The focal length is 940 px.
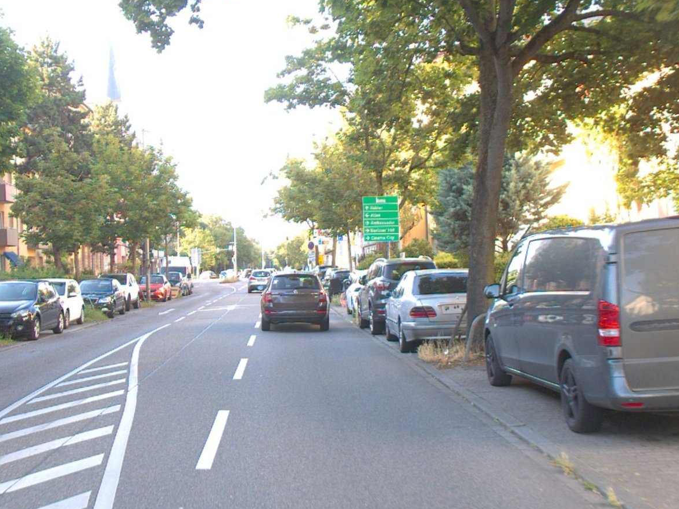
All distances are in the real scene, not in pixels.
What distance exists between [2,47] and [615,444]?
16759 millimetres

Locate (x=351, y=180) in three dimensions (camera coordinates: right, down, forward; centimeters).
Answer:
(50, -294, 3905)

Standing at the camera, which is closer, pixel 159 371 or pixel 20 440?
pixel 20 440

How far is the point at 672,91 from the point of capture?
1373 centimetres

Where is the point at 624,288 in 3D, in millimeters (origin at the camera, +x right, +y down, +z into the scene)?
(2374, 271, 8010)

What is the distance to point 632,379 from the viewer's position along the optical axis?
7.94 meters

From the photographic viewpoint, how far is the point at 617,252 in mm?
8050

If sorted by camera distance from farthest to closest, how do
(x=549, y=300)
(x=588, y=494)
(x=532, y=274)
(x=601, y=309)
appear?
(x=532, y=274) > (x=549, y=300) > (x=601, y=309) > (x=588, y=494)

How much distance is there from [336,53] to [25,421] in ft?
26.9

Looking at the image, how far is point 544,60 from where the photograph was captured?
53.6ft

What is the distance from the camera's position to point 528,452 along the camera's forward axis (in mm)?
7915

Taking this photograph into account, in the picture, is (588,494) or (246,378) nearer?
(588,494)

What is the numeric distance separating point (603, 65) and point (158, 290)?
128 ft

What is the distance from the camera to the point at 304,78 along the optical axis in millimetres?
26963

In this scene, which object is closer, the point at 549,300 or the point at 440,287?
the point at 549,300

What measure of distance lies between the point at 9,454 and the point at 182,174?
3955 cm

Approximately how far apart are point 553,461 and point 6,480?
424 centimetres

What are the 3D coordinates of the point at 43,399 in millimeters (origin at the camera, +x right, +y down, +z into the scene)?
(-3693, 1721, 11485)

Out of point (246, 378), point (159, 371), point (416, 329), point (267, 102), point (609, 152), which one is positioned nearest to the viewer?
point (246, 378)

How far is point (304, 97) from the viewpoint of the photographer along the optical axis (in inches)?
1035

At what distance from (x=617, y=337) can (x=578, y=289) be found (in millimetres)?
892

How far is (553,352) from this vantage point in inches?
374

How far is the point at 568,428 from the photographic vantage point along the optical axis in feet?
29.4
